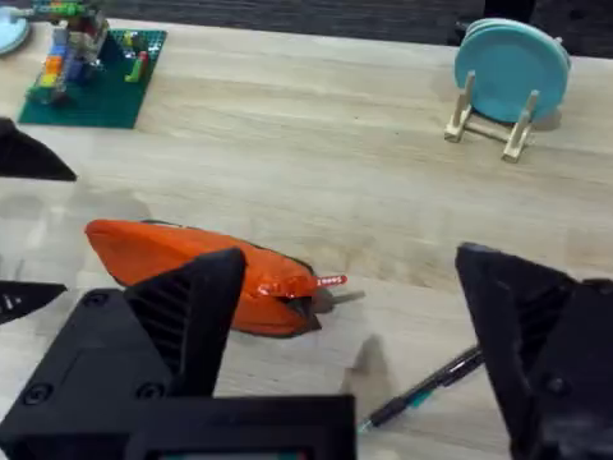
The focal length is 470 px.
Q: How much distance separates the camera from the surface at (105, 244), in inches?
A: 17.5in
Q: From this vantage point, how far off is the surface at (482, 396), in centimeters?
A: 41.3cm
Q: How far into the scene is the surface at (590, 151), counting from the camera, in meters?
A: 0.483m
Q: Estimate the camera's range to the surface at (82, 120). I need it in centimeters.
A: 62.1cm
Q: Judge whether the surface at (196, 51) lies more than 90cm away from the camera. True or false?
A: false
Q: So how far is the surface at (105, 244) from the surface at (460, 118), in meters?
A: 0.384m
